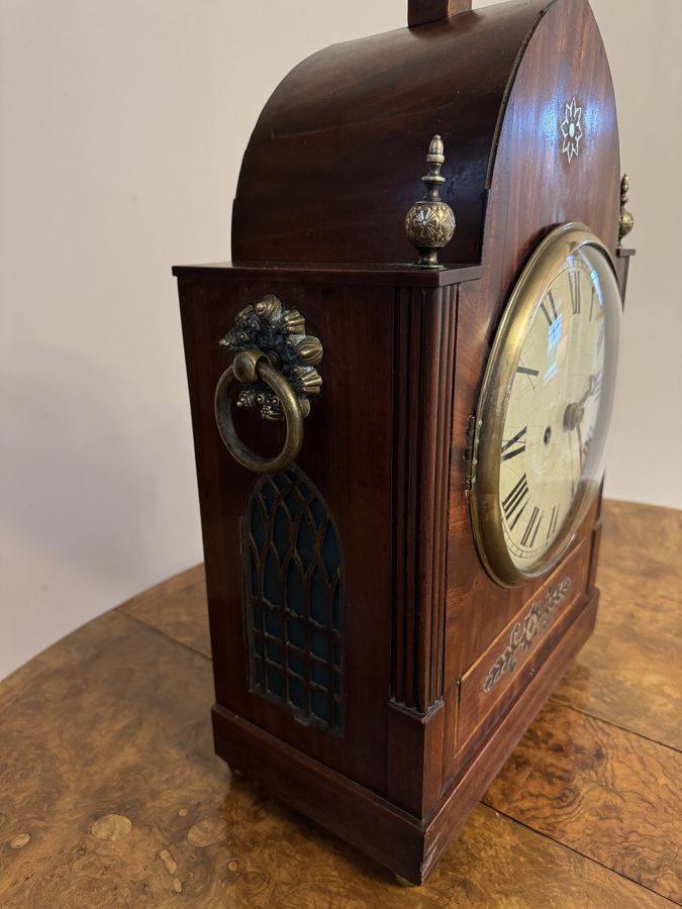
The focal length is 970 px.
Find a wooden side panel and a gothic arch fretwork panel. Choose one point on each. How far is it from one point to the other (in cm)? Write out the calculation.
Wooden side panel: at (337, 480), depth ≈ 56.6 cm
Gothic arch fretwork panel: at (294, 599), depth ≈ 62.1 cm
Difference across the image ≈ 8.3 cm
Depth difference = 62.1 - 56.6 = 5.5 cm
Straight-line distance = sqrt(difference across the image^2 + depth difference^2) = sqrt(8.3^2 + 5.5^2) = 10.0 cm
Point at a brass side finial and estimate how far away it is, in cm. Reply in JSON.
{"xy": [430, 212], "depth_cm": 48.9}
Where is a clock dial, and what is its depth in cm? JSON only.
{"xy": [545, 406], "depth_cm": 61.6}
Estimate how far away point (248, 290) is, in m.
0.567
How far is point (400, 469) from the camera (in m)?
0.537
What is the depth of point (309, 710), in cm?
63.6
